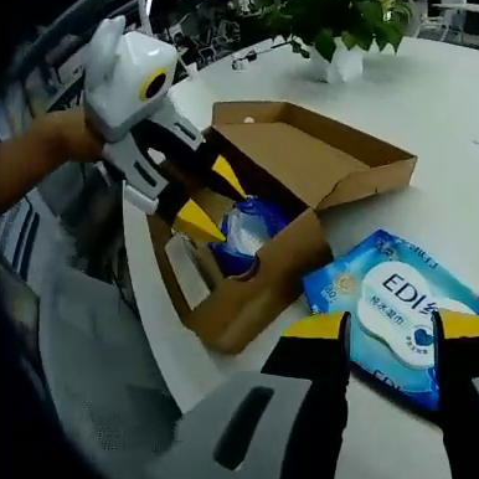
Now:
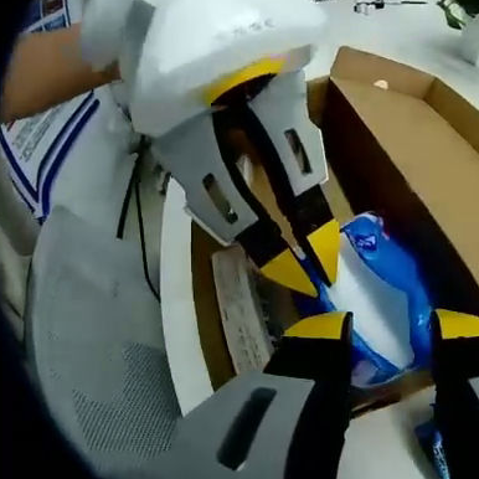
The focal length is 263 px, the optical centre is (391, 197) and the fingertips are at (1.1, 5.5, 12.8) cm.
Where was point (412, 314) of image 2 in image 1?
[275, 232]
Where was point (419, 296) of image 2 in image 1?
[278, 221]
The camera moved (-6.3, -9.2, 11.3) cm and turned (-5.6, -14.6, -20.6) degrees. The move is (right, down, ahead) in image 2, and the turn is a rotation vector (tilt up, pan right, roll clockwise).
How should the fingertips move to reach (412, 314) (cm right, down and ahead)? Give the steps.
Match in image 1: (275, 232)
Lens distortion: too large to triangulate
Depth by eye: about 14.6 cm
Right of the camera: about 1.3 cm
Down from the camera: about 7.0 cm
From the fingertips = (right, down, depth) - fingertips = (1.3, 7.0, 14.6) - (1.1, 5.5, 12.8) = (0.2, 1.5, 1.8) cm
Is that point where the fingertips would close? no
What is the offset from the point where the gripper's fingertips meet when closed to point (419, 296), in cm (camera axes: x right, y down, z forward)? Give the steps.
Match in image 1: (278, 221)
Lens distortion: small
With the camera's turn undone = (278, 221) rotated by (5.6, 14.6, 20.6) degrees = (353, 168)
Disparity in y = 168 - 296 = -128 px
Pixels from centre = 168 - 197 = -29 px
Depth = (focal length * move down - pixels from centre * move ahead) / disparity = (263 * (-9.2) - (-29) * 11.3) / (-128) = (-2419.6 - (-327.7)) / (-128) = -2091.9 / (-128) = 16.3 cm
Right of the camera: about 1.9 cm
Down from the camera: about 6.5 cm
From the fingertips = (right, down, depth) - fingertips = (1.9, 6.5, 16.3) - (1.1, 5.5, 12.8) = (0.8, 1.0, 3.5) cm
Is that point where the fingertips would close? no
